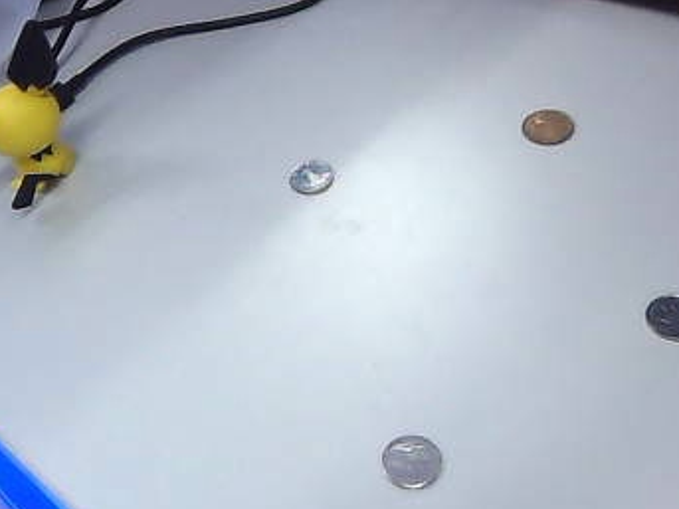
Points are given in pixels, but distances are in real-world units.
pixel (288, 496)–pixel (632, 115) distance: 211 millimeters.
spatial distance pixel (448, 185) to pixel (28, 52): 176 millimeters.
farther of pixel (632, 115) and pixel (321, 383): Pixel (632, 115).
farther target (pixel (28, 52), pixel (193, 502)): Pixel (28, 52).
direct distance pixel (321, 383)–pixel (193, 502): 59 millimeters.
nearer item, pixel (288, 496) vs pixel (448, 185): Pixel (288, 496).
